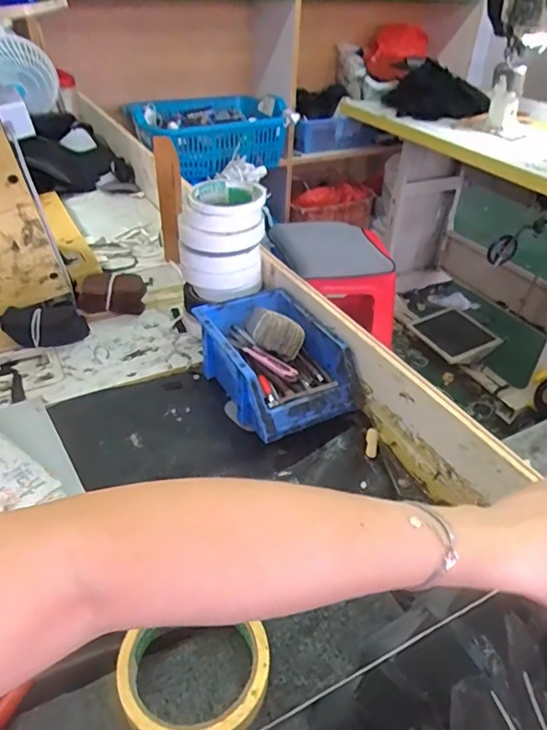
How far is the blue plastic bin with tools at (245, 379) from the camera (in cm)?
56.9
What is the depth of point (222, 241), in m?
0.593
